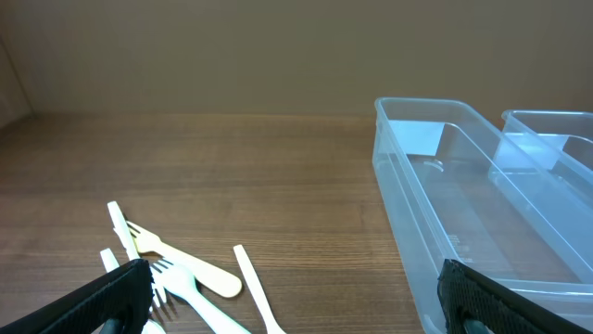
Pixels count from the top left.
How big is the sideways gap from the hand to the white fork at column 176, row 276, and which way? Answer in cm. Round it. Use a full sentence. Compared with the fingertips, the white fork at column 176, row 276 sits off to the side by 11 cm left.
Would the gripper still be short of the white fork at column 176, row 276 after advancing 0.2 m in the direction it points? No
